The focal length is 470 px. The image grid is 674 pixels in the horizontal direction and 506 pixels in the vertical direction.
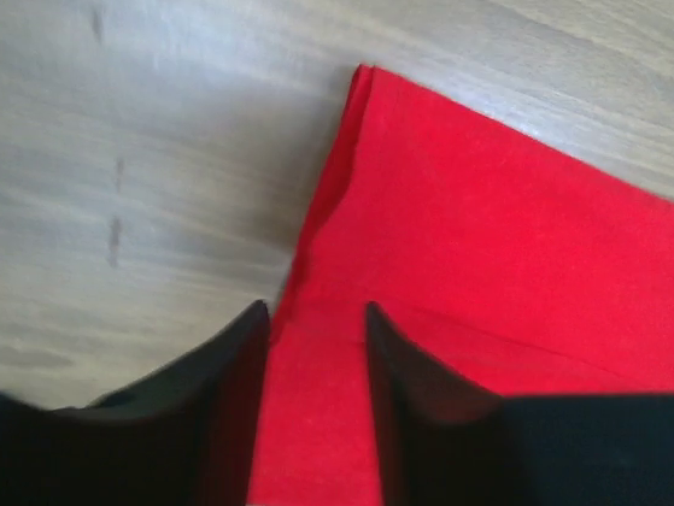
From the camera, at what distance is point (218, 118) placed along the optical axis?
0.691ft

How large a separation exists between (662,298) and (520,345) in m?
0.097

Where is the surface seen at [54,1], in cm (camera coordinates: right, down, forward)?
(-11.3, -10.0, 18.5)

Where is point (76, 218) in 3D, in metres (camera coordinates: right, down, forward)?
(-0.118, -0.016, 0.211)

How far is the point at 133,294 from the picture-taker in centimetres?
22.6

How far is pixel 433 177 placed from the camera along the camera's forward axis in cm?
23.7

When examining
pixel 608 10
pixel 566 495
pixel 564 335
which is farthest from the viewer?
pixel 564 335

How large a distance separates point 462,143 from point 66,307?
20.8cm

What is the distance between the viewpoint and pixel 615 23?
233 mm

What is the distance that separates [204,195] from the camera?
219mm

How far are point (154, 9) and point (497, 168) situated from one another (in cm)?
17.5

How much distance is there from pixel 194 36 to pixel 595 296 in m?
0.254

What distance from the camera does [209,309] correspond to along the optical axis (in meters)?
0.236

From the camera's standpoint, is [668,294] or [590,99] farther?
[668,294]

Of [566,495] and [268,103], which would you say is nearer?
[566,495]

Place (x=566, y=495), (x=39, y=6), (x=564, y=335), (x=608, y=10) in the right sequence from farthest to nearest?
(x=564, y=335), (x=608, y=10), (x=39, y=6), (x=566, y=495)

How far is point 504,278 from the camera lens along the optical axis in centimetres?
26.0

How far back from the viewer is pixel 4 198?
0.203 m

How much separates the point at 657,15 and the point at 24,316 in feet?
1.129

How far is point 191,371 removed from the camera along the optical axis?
3.53 inches

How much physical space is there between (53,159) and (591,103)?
26.1 cm

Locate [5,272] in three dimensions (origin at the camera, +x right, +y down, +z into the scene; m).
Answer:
(-0.151, 0.009, 0.212)
